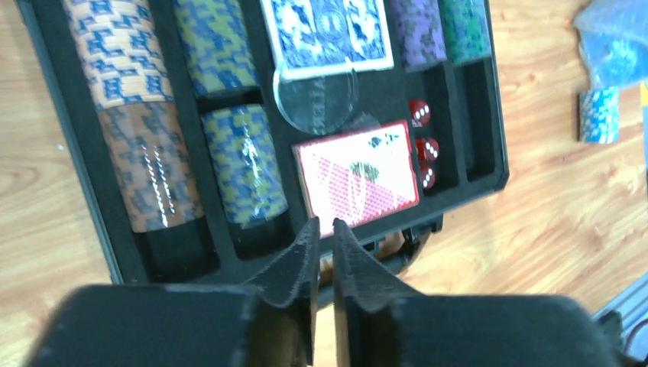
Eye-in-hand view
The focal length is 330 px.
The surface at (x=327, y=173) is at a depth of 22.6 cm.
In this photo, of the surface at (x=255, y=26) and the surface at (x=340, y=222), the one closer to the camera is the surface at (x=340, y=222).
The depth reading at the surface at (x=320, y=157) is 22.3 cm.
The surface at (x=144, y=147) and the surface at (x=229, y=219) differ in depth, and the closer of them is the surface at (x=144, y=147).
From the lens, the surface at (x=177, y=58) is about 19.0 cm away.
